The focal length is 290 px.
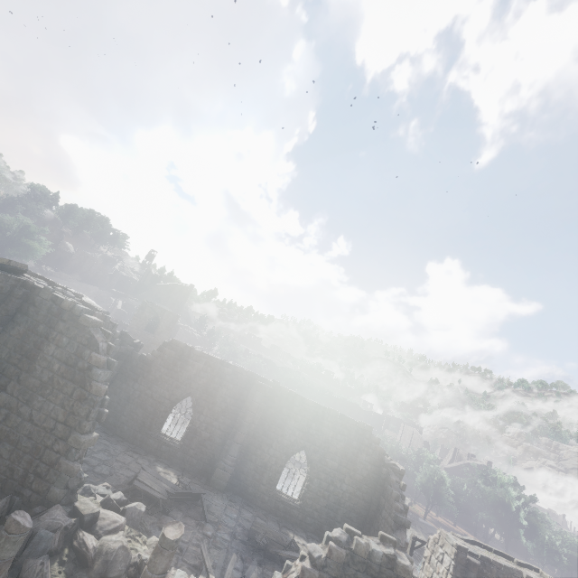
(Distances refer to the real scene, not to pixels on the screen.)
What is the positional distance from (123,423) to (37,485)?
9.85m

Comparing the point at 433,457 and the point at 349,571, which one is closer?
the point at 349,571

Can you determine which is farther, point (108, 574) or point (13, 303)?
point (13, 303)

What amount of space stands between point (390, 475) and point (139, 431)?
16057mm

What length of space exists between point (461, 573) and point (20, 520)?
21.0m

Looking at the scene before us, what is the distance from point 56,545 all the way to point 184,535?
217 inches

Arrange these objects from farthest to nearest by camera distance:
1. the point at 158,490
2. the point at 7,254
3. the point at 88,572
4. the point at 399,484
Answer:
1. the point at 7,254
2. the point at 399,484
3. the point at 158,490
4. the point at 88,572

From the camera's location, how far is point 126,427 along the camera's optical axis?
18.7m

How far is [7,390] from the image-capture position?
33.7ft

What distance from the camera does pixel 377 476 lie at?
60.1ft

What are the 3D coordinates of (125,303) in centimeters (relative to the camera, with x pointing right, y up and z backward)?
(-3857, -353, -6838)

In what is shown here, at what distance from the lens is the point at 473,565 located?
1591cm

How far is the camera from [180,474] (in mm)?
17188

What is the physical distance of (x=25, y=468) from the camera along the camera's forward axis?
31.6 ft

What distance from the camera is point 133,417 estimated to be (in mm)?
18875

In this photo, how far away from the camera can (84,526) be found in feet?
30.6

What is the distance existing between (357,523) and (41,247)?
2815 inches

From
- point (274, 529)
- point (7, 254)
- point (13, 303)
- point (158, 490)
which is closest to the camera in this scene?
point (13, 303)

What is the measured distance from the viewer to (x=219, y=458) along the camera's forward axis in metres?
18.1

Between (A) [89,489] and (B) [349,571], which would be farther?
(A) [89,489]

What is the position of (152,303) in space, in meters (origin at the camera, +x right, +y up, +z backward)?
(-21.29, -2.32, -44.97)

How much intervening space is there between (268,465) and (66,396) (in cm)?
1278

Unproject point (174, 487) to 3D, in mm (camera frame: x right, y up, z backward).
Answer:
(-5865, -10177, -14836)
